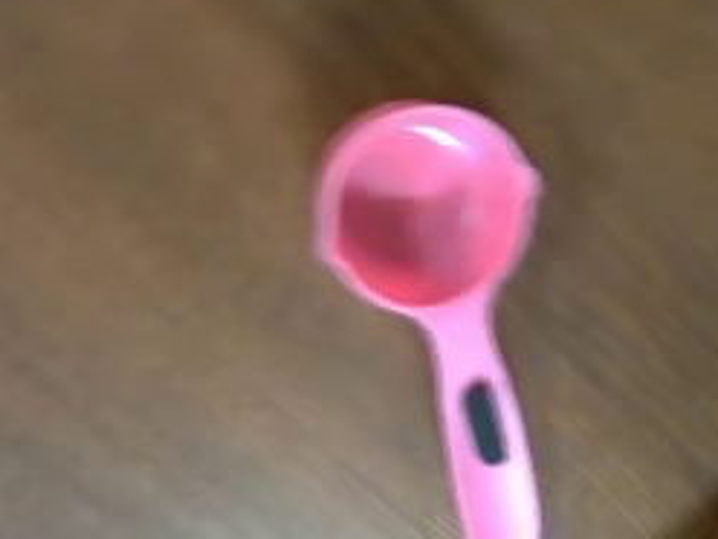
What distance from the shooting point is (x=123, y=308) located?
223 millimetres

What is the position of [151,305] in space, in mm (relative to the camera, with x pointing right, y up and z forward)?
(-46, -9, 224)

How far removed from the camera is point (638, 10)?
229 millimetres

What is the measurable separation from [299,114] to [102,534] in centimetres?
11.2

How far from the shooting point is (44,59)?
0.681 ft

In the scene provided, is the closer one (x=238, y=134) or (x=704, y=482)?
(x=238, y=134)

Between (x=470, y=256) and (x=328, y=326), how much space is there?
0.131 ft

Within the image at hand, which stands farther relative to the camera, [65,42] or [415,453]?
[415,453]

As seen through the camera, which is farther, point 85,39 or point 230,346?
point 230,346

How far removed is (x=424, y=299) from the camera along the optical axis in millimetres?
215

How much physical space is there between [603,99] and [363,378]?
0.092 m

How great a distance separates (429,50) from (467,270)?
0.167 feet

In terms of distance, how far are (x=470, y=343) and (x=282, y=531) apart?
72 millimetres

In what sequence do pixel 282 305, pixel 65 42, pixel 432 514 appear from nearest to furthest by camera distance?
1. pixel 65 42
2. pixel 282 305
3. pixel 432 514

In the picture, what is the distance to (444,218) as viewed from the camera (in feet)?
0.730

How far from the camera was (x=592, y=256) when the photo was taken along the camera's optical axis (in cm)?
24.3

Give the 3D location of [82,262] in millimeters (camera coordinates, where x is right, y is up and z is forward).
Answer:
(-59, 1, 219)

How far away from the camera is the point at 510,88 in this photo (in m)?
0.228

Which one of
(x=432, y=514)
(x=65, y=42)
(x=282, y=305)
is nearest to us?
(x=65, y=42)

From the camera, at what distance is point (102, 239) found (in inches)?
8.59

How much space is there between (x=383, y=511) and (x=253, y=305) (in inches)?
2.64

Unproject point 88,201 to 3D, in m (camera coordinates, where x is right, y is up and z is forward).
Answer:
(-0.057, 0.014, 0.216)

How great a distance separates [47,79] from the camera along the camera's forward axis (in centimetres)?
20.8
